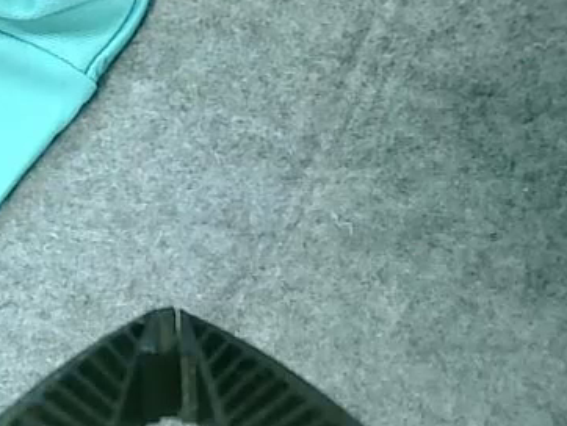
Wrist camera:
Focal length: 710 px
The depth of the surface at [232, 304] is 246 mm.
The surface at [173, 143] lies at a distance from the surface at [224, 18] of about 45 mm.
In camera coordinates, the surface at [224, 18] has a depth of 235 mm.
